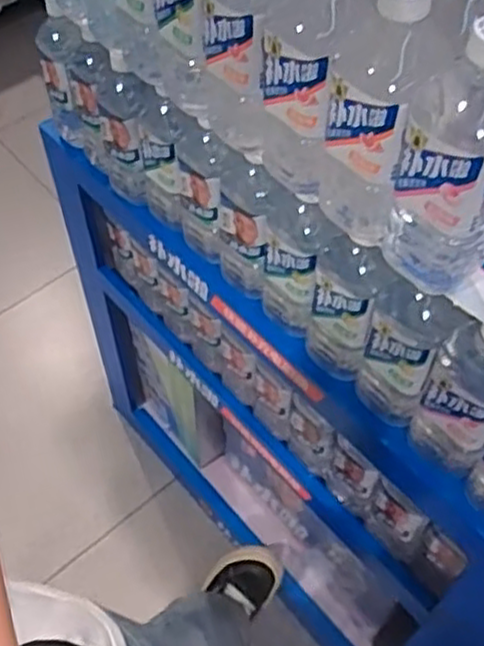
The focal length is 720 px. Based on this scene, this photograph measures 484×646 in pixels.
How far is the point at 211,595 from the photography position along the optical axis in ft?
4.054

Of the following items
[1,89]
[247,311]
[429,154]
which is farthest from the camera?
[1,89]

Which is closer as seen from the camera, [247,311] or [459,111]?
[459,111]

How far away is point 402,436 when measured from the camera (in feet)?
2.285

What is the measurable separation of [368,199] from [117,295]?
68.1cm

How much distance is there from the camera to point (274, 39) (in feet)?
1.575

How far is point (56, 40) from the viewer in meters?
0.833

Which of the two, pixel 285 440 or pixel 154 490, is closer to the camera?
pixel 285 440

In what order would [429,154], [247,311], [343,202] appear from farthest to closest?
[247,311]
[343,202]
[429,154]

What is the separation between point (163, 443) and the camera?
4.976ft

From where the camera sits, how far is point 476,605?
80.1 cm

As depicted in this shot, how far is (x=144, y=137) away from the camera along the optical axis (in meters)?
0.731

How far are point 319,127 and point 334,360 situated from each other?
0.262 metres

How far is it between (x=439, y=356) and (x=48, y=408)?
125.9 cm

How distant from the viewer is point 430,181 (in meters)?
0.449

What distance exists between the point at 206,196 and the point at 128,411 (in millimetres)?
899

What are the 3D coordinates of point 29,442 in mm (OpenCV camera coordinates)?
(-481, 266, 1627)

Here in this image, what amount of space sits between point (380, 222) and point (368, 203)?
0.055 feet

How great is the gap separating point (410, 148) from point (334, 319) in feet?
0.762

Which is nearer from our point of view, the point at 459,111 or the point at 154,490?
the point at 459,111

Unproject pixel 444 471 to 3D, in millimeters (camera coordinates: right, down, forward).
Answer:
(180, 130, 673)

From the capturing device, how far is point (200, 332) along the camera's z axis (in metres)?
0.976

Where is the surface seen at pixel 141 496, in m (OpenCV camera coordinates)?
(-0.211, 0.355, 1.522)
